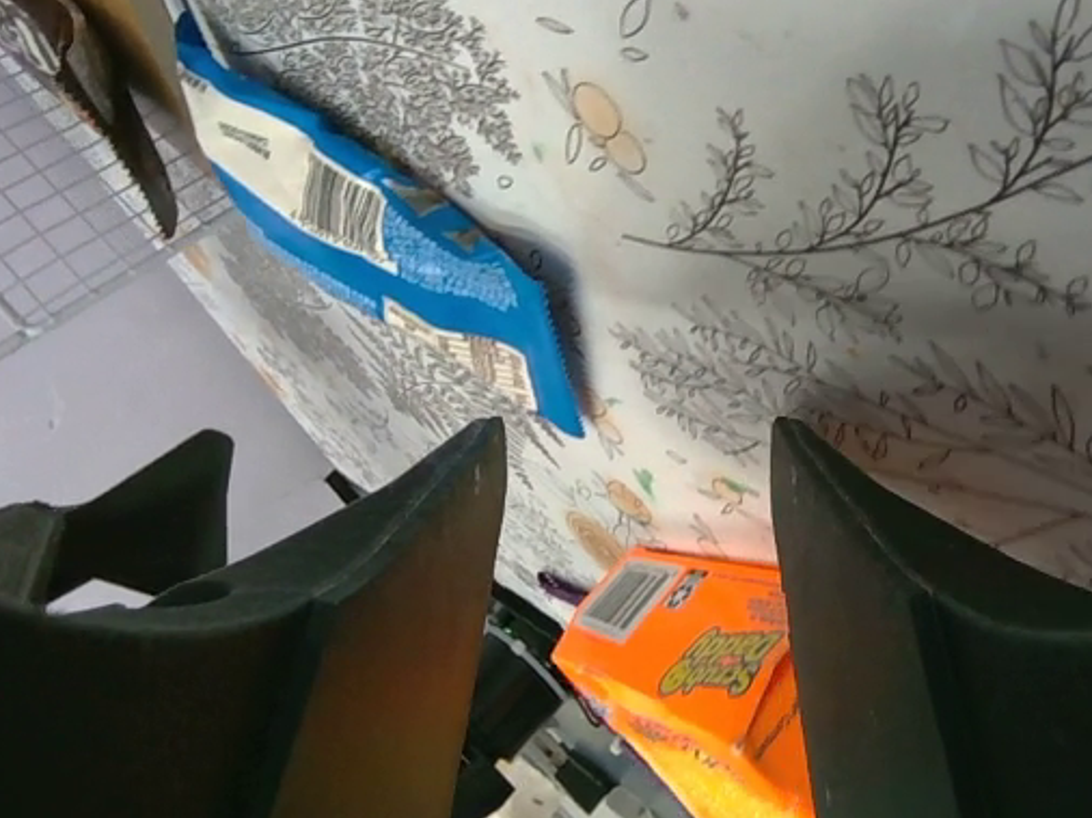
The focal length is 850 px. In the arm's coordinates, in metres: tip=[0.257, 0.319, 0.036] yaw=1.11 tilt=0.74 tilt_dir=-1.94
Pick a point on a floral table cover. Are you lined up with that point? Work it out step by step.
Floral table cover: pixel (894, 124)
Spot straight below the gripper: (708, 368)
Error right in the picture: about 0.021 m
Error up in the picture: about 0.070 m
Picture right, in the arm's axes = (cos(yaw), sin(yaw)) = (cos(1.11), sin(1.11)) = (0.445, 0.896)
Picture up, in the arm's axes = (-sin(yaw), cos(yaw)) = (-0.896, 0.445)
Move = error right * picture right + error up * picture up = 0.021 * (0.445, 0.896) + 0.070 * (-0.896, 0.445) = (-0.053, 0.050) m
Goal = tip + move = (0.257, 0.319) + (-0.053, 0.050) = (0.204, 0.369) m
Distance to move = sqrt((-0.053)^2 + 0.050^2) = 0.073 m
Lined up (within 0.02 m)? 0.073 >= 0.02, so no
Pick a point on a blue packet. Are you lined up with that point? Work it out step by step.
Blue packet: pixel (372, 234)
Spot straight below the gripper: (708, 368)
Error right in the picture: about -0.083 m
Error up in the picture: about -0.010 m, ignoring height (the point only appears above the landing spot because of the viewpoint)
Picture right, in the arm's axes = (cos(yaw), sin(yaw)) = (cos(1.11), sin(1.11)) = (0.445, 0.896)
Picture up, in the arm's axes = (-sin(yaw), cos(yaw)) = (-0.896, 0.445)
Move = error right * picture right + error up * picture up = -0.083 * (0.445, 0.896) + (-0.010) * (-0.896, 0.445) = (-0.028, -0.079) m
Goal = tip + move = (0.257, 0.319) + (-0.028, -0.079) = (0.229, 0.240) m
Distance to move = sqrt((-0.028)^2 + (-0.079)^2) = 0.084 m
Lined up (within 0.02 m)? 0.084 >= 0.02, so no
